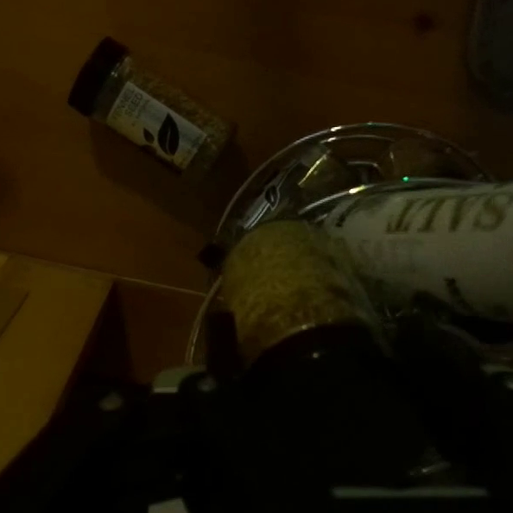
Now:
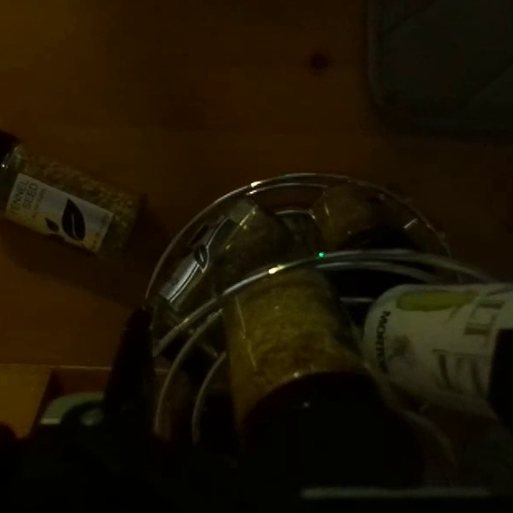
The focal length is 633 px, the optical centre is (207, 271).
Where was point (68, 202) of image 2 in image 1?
[168, 116]
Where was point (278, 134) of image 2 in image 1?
[371, 87]
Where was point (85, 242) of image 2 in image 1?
[175, 158]
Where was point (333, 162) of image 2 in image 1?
[418, 123]
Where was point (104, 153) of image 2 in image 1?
[203, 79]
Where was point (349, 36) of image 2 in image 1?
[458, 2]
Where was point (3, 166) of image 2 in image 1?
[112, 73]
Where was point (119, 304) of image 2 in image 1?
[189, 227]
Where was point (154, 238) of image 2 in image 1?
[233, 169]
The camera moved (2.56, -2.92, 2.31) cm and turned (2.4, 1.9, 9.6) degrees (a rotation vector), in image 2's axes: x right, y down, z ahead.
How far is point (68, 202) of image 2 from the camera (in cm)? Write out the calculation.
Match in image 1: (168, 116)
Lens distortion: small
Corrected for the turn = (168, 116) rotated by (-2.4, -1.9, -9.6) degrees = (124, 154)
Disparity in x = 124 - 68 = 56 px
Pixels from centre = 124 - 207 = -83 px
Depth = (focal length * move right - pixels from centre * move ahead) / disparity = (633 * 2.56 - (-83) * 2.31) / 56 = (1620.48 - (-191.73)) / 56 = 1812.21 / 56 = 32.4 cm
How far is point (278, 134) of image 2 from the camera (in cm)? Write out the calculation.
Match in image 1: (371, 87)
Lens distortion: small
Corrected for the turn = (371, 87) rotated by (-2.4, -1.9, -9.6) degrees = (317, 94)
Disparity in y = 94 - 134 = -40 px
Pixels from centre = 94 - 271 = -177 px
Depth = (focal length * move down - pixels from centre * move ahead) / disparity = (633 * (-2.92) - (-177) * 2.31) / (-40) = (-1848.36 - (-408.87)) / (-40) = -1439.49 / (-40) = 36.0 cm
